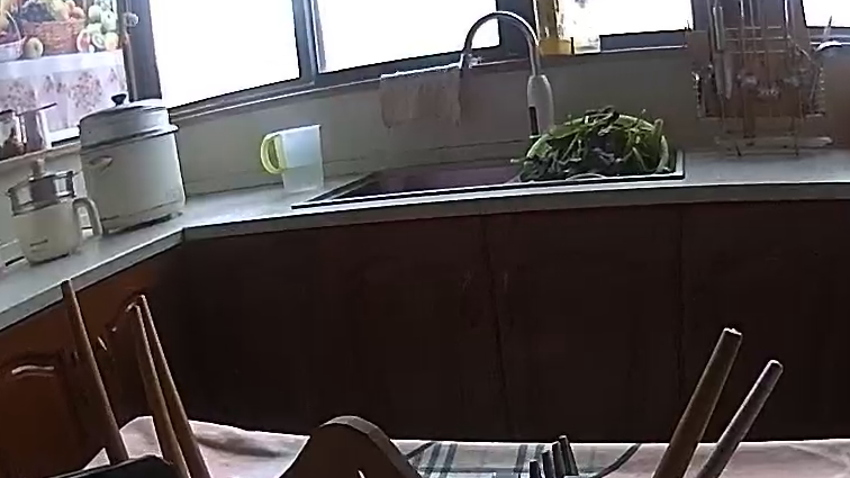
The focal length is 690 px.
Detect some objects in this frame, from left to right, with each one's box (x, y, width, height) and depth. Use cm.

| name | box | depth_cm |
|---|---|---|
| silver faucet | [458, 9, 96, 129] | 157.5 |
| green leafy vegetable | [519, 108, 156, 73] | 140.2 |

